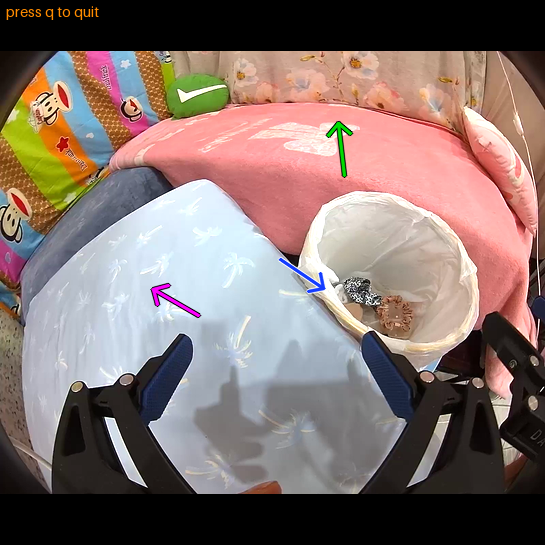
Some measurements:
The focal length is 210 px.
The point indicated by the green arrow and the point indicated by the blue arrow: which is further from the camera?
the point indicated by the green arrow
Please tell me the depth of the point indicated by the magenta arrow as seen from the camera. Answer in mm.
approximately 237 mm
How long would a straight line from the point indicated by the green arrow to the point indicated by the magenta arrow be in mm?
approximately 609 mm
